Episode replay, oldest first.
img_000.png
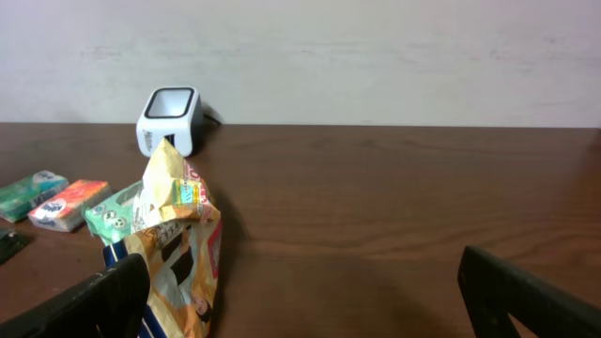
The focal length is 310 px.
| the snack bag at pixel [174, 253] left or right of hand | left |
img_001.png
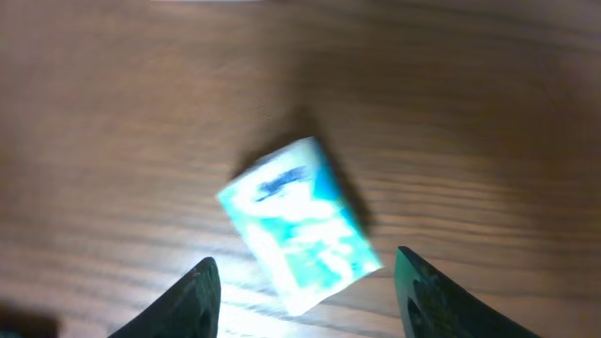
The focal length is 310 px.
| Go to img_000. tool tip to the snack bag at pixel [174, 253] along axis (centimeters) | 10.5 |
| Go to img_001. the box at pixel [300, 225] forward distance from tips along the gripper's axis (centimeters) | 4.2 |
